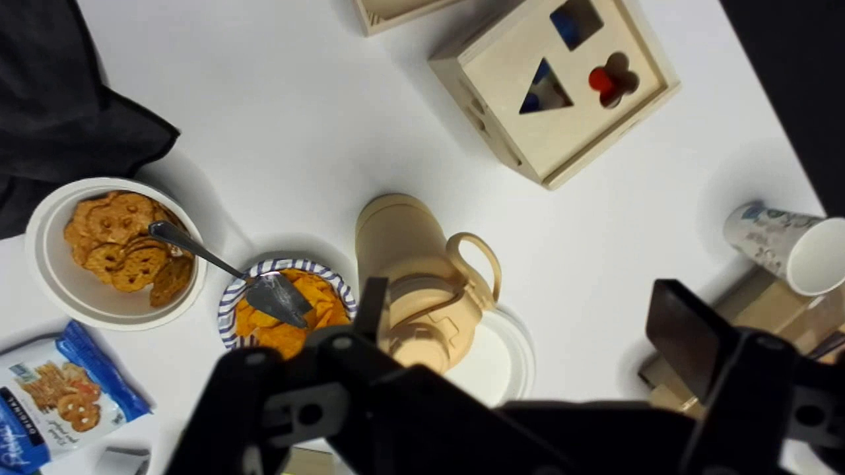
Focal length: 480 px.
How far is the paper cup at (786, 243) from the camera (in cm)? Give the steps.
Physical size ≈ 7.8 cm
Edge pixels: (779, 278), (793, 211)
Size in the image = sqrt((793 - 779)^2 + (278 - 211)^2) = 68 px
Distance from the camera = focal length * physical size / size in the image = 480 * 7.8 / 68 = 55.1 cm
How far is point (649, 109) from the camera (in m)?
0.413
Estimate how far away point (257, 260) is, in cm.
54.3
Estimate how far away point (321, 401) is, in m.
0.114
